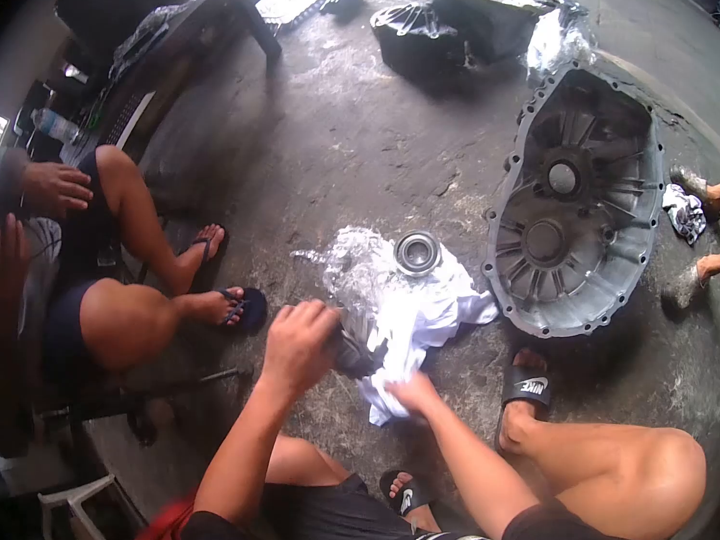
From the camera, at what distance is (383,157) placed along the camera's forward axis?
74.6cm

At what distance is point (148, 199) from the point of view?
0.56m

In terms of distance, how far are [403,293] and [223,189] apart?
659 millimetres

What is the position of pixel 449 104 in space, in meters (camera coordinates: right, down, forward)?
(0.245, -0.477, 0.725)

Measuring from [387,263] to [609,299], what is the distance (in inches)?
19.61

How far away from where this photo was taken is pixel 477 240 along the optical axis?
666 millimetres

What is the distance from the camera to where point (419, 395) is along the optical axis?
0.48 meters

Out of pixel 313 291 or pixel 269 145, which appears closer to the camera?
pixel 313 291

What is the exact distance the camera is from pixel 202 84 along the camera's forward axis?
99.7cm

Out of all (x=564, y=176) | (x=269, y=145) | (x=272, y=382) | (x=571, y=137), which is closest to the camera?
(x=272, y=382)

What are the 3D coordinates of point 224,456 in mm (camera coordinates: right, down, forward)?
(-179, 232, 291)

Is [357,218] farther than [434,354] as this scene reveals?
Yes

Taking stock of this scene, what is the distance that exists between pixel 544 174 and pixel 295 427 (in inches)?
34.98

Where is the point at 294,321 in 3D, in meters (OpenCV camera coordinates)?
(-0.083, 0.064, 0.363)

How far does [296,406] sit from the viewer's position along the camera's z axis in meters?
0.72

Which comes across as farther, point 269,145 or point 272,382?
point 269,145

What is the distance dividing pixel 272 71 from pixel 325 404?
113.2cm

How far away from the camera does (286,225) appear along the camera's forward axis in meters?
0.78

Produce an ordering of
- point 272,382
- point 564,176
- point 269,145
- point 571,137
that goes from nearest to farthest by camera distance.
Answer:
point 272,382, point 571,137, point 564,176, point 269,145

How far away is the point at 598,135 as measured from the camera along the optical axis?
0.43m

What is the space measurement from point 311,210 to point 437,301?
400mm

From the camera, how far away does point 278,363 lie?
0.35 m

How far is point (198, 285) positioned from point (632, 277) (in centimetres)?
110.5
